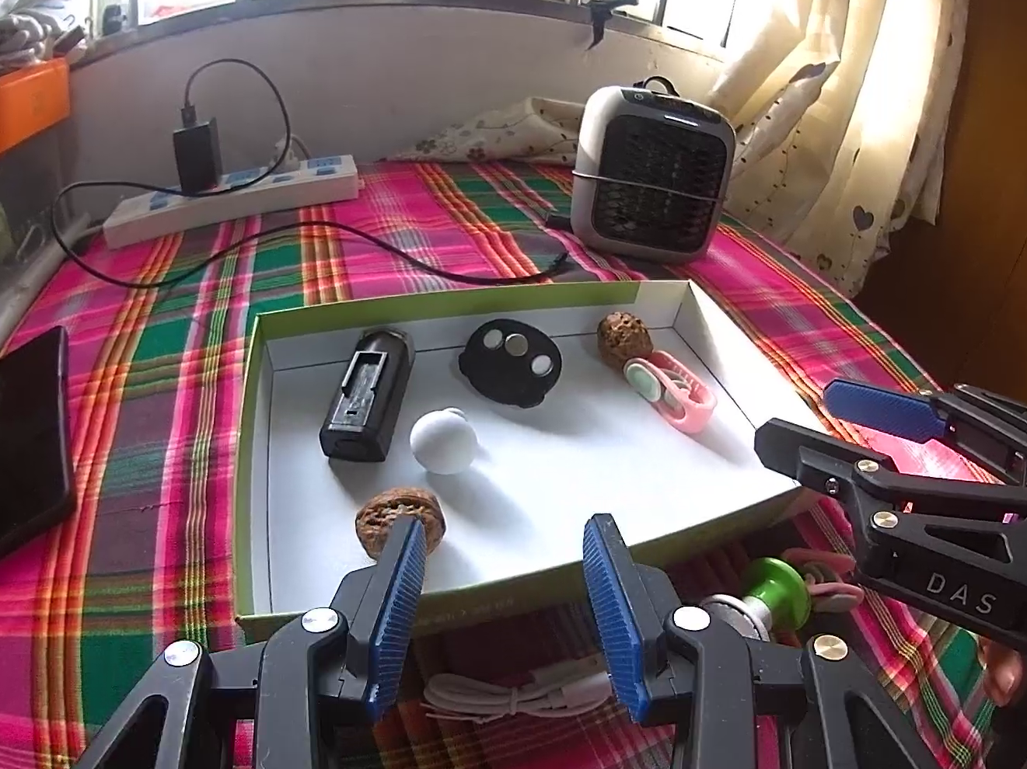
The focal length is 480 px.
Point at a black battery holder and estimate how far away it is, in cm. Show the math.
Pixel: (368, 394)
Opposite edges: (339, 388), (400, 405)
Span in pixels = √((400 − 339)² + (405 − 388)²) = 63 px
Physical span ≈ 2.7 cm
Distance = focal length × physical span ÷ span in pixels = 480 × 2.7 ÷ 63 = 20.6 cm
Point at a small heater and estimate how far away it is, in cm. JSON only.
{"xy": [651, 177], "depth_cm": 30.8}
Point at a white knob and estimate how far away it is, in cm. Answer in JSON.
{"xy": [443, 441], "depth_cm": 18.0}
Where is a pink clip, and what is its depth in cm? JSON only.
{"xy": [671, 391], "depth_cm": 22.0}
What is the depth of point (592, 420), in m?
0.222
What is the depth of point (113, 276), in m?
0.283
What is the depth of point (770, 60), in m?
0.442
